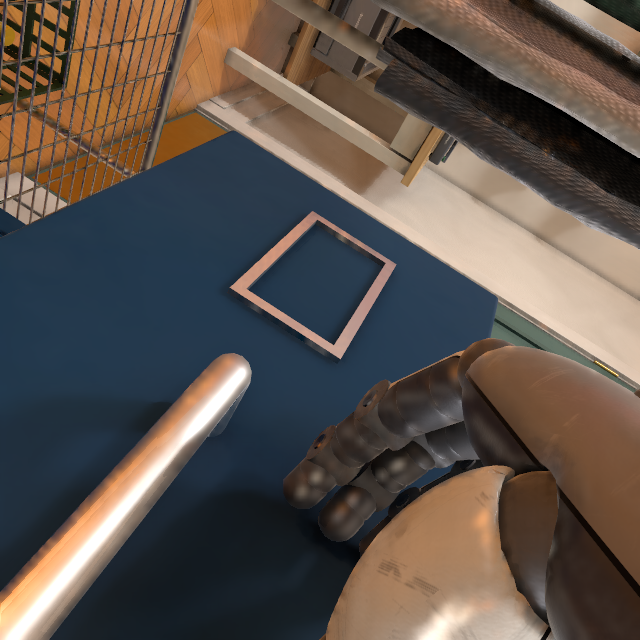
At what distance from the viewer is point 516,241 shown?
8.790 feet

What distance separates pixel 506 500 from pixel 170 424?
8.6cm

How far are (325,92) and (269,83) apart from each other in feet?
2.35

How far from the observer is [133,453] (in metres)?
0.13

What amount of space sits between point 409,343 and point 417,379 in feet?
0.42

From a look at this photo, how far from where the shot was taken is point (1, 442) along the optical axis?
0.15 meters

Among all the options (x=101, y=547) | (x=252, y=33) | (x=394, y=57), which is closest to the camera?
(x=101, y=547)

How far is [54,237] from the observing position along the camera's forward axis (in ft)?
0.69

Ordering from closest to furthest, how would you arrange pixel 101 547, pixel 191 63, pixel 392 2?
pixel 101 547
pixel 392 2
pixel 191 63

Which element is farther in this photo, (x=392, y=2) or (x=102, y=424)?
(x=392, y=2)

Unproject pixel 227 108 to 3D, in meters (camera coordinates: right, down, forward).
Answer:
(-0.373, -0.853, 2.332)

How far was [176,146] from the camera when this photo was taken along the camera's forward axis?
1.98 metres

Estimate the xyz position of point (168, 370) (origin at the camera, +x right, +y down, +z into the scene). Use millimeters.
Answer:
(-50, 17, 189)

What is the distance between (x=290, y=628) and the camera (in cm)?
14.7

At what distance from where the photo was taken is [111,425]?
166mm

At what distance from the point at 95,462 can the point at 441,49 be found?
2.086ft

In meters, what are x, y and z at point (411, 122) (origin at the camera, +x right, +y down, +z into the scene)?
(0.331, -0.714, 2.090)

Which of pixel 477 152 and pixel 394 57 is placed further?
pixel 394 57

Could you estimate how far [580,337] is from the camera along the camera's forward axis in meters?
2.22

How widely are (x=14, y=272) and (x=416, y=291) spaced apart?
0.18 meters

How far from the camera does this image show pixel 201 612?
141 mm

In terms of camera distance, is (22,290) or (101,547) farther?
(22,290)
